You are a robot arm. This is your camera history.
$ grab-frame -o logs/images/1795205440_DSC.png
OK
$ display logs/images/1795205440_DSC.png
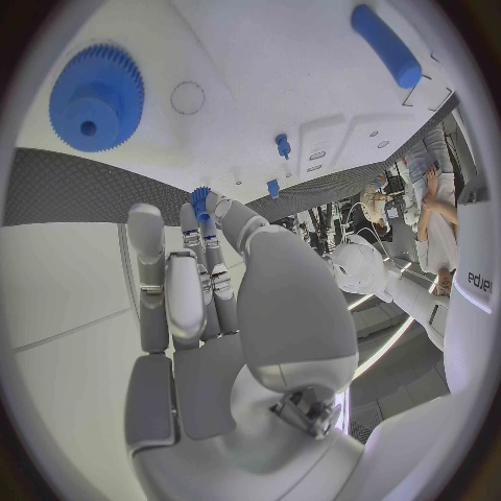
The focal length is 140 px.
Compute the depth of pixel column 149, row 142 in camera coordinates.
3.6 inches from the camera.
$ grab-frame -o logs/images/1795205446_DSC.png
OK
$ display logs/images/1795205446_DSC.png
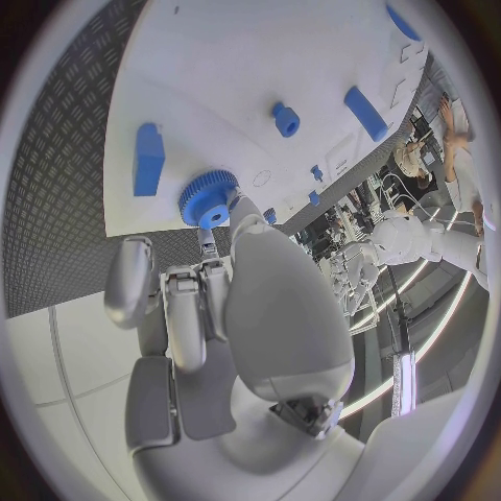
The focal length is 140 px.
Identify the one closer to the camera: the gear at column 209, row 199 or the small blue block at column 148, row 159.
The small blue block is closer to the camera.
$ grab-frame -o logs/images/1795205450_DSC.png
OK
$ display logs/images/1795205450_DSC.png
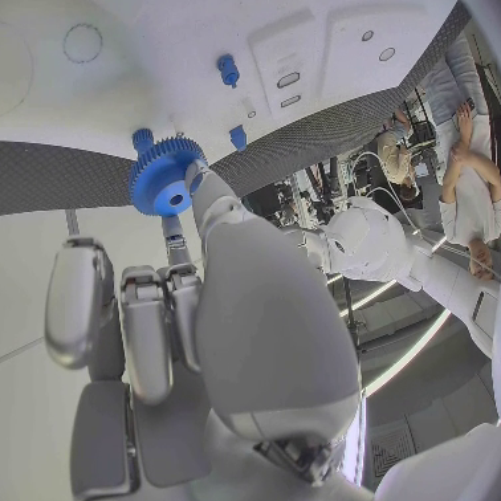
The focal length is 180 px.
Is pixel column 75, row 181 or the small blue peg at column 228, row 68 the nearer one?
The small blue peg at column 228, row 68 is closest.
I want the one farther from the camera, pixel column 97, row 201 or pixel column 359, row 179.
Probably pixel column 359, row 179.
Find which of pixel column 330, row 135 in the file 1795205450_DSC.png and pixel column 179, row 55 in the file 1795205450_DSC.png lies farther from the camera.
It would be pixel column 330, row 135 in the file 1795205450_DSC.png.
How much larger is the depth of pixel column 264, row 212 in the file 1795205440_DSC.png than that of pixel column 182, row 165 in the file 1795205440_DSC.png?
About 13.1 inches.
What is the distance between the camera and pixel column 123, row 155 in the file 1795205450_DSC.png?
It's about 6.6 inches away.
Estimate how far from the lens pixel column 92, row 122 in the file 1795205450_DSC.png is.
The camera is 3.9 inches from pixel column 92, row 122 in the file 1795205450_DSC.png.
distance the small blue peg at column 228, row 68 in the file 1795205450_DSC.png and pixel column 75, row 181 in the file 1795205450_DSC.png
approx 8.6 inches
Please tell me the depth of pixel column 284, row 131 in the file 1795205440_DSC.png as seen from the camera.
Its depth is about 5.1 inches.
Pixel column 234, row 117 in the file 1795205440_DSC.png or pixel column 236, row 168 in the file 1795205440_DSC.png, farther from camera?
That's pixel column 236, row 168 in the file 1795205440_DSC.png.
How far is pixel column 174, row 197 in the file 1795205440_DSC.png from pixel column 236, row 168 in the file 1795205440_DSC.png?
Estimated: 4.4 inches.
